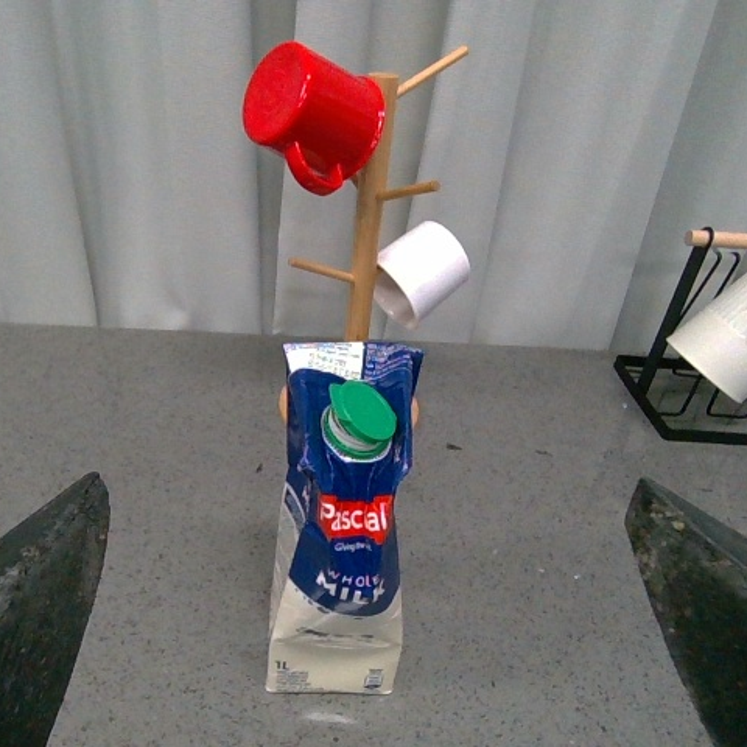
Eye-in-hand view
Lining my fingers up with the wooden mug tree seen at (371,179) takes a sideways move of 4 centimeters right.
Along where the gripper points, the separation between its tips and the red mug seen at (315,112) is 33 centimeters.
To be level with the green cap seen at (360,420), the gripper must still advance 14 centimeters.
The sideways and vertical offset from the gripper's axis to the red mug seen at (315,112) is 0 centimeters left and 2 centimeters up.
Along where the gripper points, the separation between its tips and the wooden mug tree seen at (371,179) is 39 centimeters.
